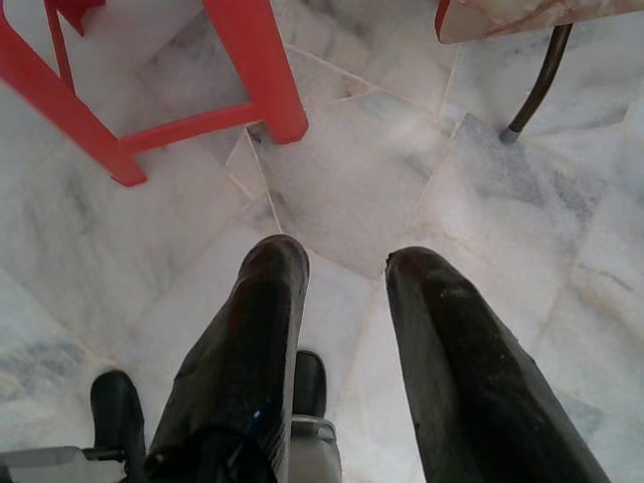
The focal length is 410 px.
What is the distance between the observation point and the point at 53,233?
2.272 feet

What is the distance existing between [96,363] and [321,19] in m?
0.716

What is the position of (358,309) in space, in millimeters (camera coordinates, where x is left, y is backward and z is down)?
(-65, -665, 118)

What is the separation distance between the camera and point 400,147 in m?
0.703

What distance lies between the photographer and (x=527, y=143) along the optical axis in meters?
0.704

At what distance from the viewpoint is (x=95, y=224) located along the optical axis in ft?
2.274

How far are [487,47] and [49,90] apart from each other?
2.262 feet

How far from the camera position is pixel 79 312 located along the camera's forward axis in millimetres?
675

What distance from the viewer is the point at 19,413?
0.658 metres

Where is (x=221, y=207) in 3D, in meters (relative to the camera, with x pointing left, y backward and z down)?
(0.166, -0.692, -0.051)

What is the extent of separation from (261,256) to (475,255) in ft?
2.148

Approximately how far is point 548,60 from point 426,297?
643mm

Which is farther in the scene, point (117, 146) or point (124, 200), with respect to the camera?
point (124, 200)

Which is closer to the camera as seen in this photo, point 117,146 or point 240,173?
point 117,146

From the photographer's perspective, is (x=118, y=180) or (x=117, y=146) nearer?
(x=117, y=146)

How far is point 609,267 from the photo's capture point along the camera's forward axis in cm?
67.7

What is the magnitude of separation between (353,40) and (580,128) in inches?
17.01

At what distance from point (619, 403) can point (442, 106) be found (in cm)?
57.1

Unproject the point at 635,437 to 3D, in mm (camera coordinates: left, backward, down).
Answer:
(-506, -642, 318)

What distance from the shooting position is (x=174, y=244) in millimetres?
686

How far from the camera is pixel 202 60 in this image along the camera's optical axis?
2.382ft
